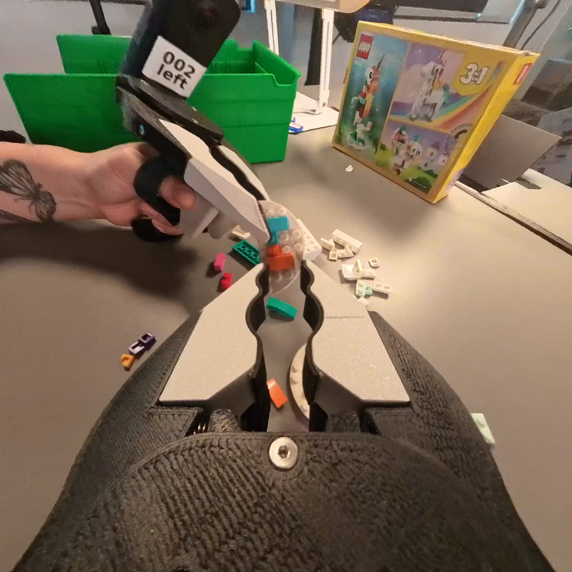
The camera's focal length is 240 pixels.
Can you tell me which is farther away, the point at [433, 239] or the point at [87, 163]?
Probably the point at [433, 239].
the point at [124, 42] further than 66 cm from cam
Write 1 for yes and 0 for no.
0
Give an estimate of the distance between the point at [433, 239] and the point at [83, 361]. (in centimeters)
About 33.8 cm apart.
I need to know: is the point at [190, 537] nearer the camera than the point at [83, 361] is? Write 1 for yes and 0 for no.
1
I need the actual distance from the point at [329, 163] to the point at [124, 42], not the on-screen one. (in centimeters)
My estimate is 33.9 cm.
Does the point at [203, 309] appear closer to the camera than the point at [329, 163] in this picture? Write 1 for yes and 0 for no.
1
